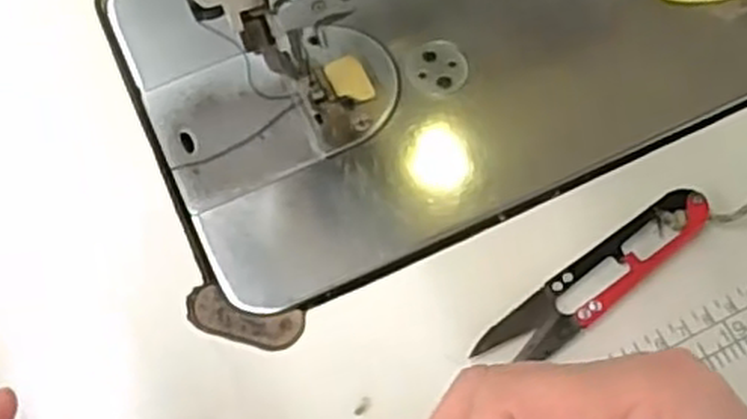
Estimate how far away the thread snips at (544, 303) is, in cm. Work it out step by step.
Opposite edges: (470, 359), (686, 189)
Physical span ≈ 10.3 cm
Span in the image = sqrt((686 - 470)^2 + (359 - 189)^2) = 275 px
Focal length ≈ 850 px
Distance from the camera = focal length * physical span / span in the image = 850 * 10.3 / 275 = 31.8 cm
